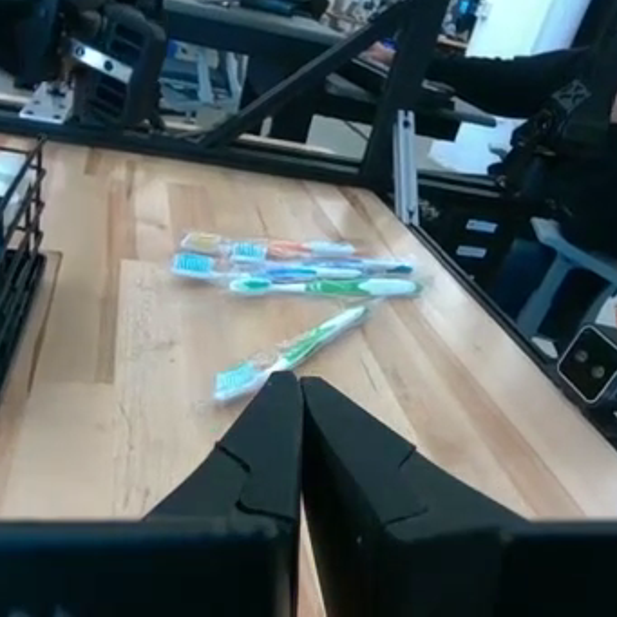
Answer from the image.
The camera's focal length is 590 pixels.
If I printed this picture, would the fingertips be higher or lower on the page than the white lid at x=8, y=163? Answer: lower
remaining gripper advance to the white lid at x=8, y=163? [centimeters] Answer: around 22.4 cm
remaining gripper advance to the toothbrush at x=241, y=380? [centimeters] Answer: around 23.0 cm
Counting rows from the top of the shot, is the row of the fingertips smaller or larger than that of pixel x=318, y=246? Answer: larger
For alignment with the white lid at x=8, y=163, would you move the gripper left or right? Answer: left
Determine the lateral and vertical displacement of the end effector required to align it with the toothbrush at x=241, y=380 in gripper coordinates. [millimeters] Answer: 13 mm to the left / 119 mm down
